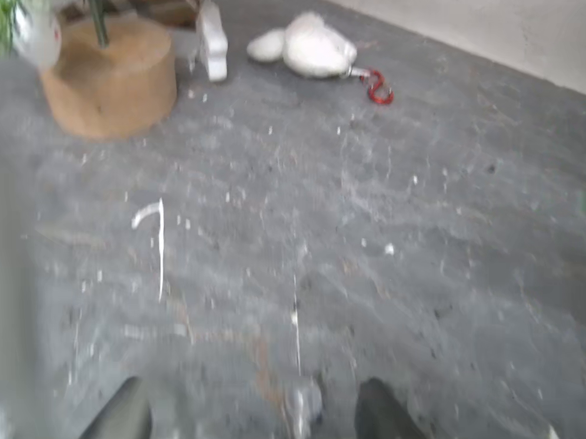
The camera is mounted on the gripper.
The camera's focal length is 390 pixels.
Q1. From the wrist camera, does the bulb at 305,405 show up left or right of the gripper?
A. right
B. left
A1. A.

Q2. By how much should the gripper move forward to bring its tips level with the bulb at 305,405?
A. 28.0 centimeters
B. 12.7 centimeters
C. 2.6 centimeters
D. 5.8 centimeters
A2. D.

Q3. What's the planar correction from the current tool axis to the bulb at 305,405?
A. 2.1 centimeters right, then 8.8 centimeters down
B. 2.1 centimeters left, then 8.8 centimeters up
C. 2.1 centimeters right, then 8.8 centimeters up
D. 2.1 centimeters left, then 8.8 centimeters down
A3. A.

